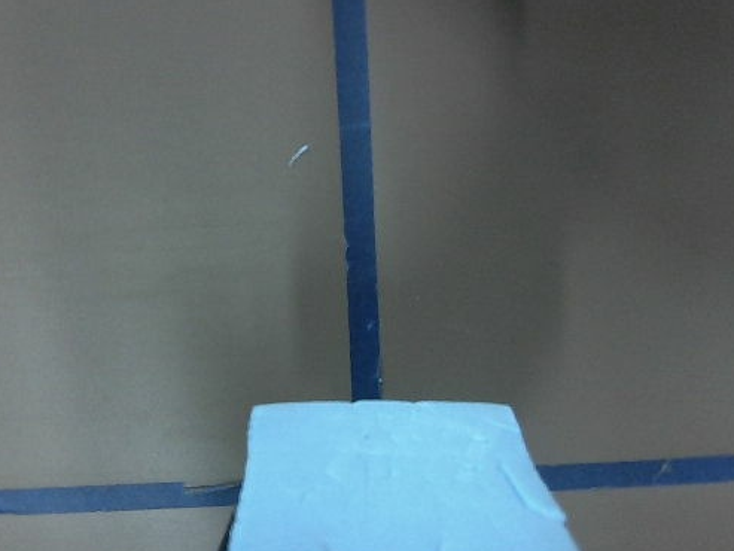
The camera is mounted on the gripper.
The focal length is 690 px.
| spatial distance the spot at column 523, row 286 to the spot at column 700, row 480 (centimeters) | 9.5 |
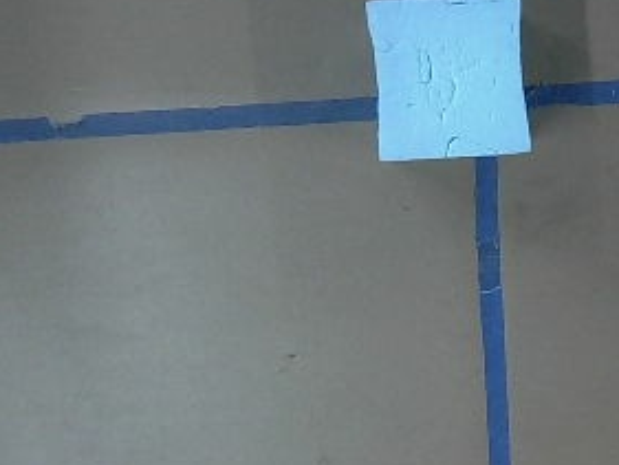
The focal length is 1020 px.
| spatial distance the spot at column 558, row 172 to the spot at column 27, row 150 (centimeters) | 23.5 |
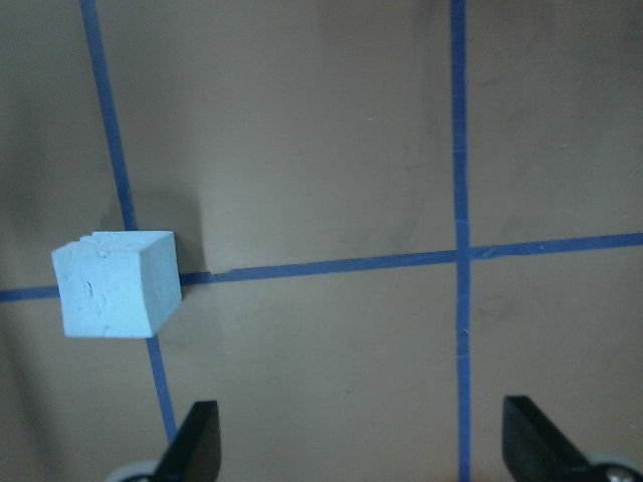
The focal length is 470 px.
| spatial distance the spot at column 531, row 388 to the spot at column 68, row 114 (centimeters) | 40.7 |
